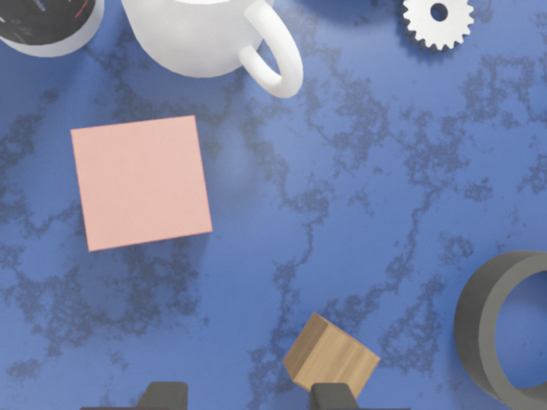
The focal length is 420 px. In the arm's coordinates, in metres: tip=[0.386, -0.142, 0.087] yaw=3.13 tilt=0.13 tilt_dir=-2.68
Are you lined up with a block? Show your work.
Block: pixel (329, 357)
Spot straight below the gripper: (233, 331)
Gap right in the picture ≈ 0.047 m
Gap up in the picture ≈ -0.004 m
Picture right, in the arm's axes = (cos(yaw), sin(yaw)) = (cos(3.13), sin(3.13)) = (-1.000, 0.012)
Picture up, in the arm's axes = (-sin(yaw), cos(yaw)) = (-0.012, -1.000)
Move = gap right × picture right + gap up × picture up = 0.047 × (-1.000, 0.012) + (-0.004) × (-0.012, -1.000) = (-0.047, 0.005) m
Goal = tip + move = (0.386, -0.142) + (-0.047, 0.005) = (0.339, -0.137) m
Distance to move = √((-0.047)² + 0.005²) = 0.047 m
Lined up (within 0.02 m)? 0.047 ≥ 0.02, so no
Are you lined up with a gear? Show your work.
Gear: pixel (432, 29)
Spot straight below the gripper: (233, 331)
Gap right in the picture ≈ 0.115 m
Gap up in the picture ≈ 0.181 m
Picture right, in the arm's axes = (cos(yaw), sin(yaw)) = (cos(3.13), sin(3.13)) = (-1.000, 0.012)
Picture up, in the arm's axes = (-sin(yaw), cos(yaw)) = (-0.012, -1.000)
Move = gap right × picture right + gap up × picture up = 0.115 × (-1.000, 0.012) + 0.181 × (-0.012, -1.000) = (-0.117, -0.180) m
Goal = tip + move = (0.386, -0.142) + (-0.117, -0.180) = (0.269, -0.322) m
Distance to move = √((-0.117)² + (-0.180)²) = 0.215 m
Lined up (within 0.02 m)? 0.215 ≥ 0.02, so no
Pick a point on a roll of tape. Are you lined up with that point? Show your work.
Roll of tape: pixel (482, 323)
Spot straight below the gripper: (233, 331)
Gap right in the picture ≈ 0.137 m
Gap up in the picture ≈ 0.010 m
Picture right, in the arm's axes = (cos(yaw), sin(yaw)) = (cos(3.13), sin(3.13)) = (-1.000, 0.012)
Picture up, in the arm's axes = (-sin(yaw), cos(yaw)) = (-0.012, -1.000)
Move = gap right × picture right + gap up × picture up = 0.137 × (-1.000, 0.012) + 0.010 × (-0.012, -1.000) = (-0.137, -0.008) m
Goal = tip + move = (0.386, -0.142) + (-0.137, -0.008) = (0.249, -0.150) m
Distance to move = √((-0.137)² + (-0.008)²) = 0.137 m
Lined up (within 0.02 m)? 0.137 ≥ 0.02, so no
